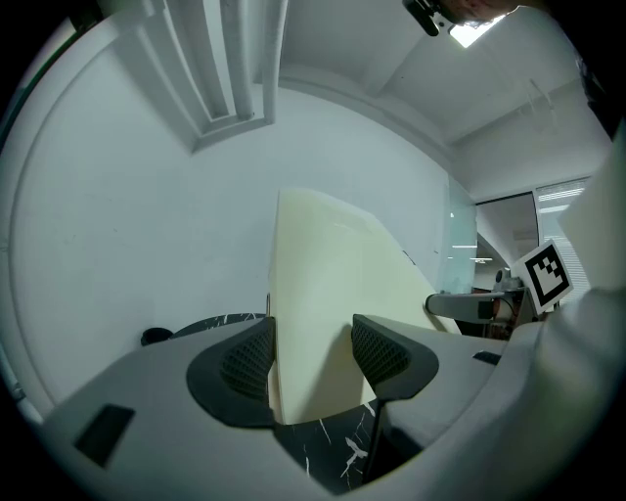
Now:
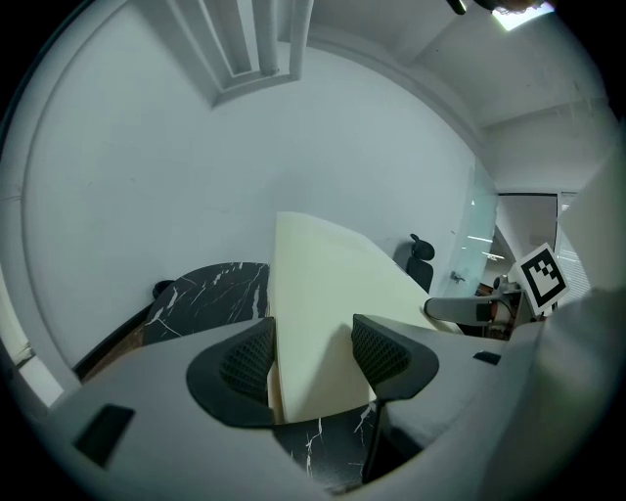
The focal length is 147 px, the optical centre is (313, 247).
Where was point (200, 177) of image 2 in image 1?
[182, 225]
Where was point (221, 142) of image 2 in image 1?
[201, 189]
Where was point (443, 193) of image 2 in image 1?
[421, 216]
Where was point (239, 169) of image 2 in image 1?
[219, 217]
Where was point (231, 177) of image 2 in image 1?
[212, 225]
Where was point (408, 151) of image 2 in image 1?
[382, 182]
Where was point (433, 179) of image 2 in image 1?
[410, 205]
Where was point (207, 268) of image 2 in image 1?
[192, 326]
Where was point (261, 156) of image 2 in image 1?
[241, 202]
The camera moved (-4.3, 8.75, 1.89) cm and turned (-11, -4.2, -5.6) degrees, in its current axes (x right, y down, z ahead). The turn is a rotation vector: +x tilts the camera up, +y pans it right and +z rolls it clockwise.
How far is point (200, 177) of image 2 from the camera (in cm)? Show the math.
Match in image 1: (182, 225)
Lens distortion: too large to triangulate
Depth: about 82.1 cm
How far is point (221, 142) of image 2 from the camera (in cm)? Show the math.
Match in image 1: (201, 189)
Lens distortion: too large to triangulate
Depth: about 80.5 cm
